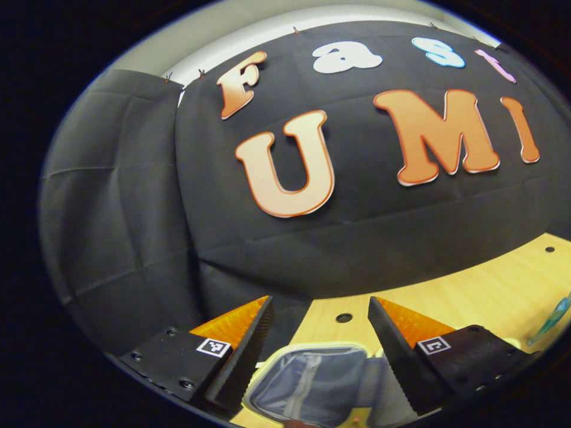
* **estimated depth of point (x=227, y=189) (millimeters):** 695
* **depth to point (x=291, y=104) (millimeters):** 541
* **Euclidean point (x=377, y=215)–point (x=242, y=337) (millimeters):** 536
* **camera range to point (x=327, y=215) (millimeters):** 576
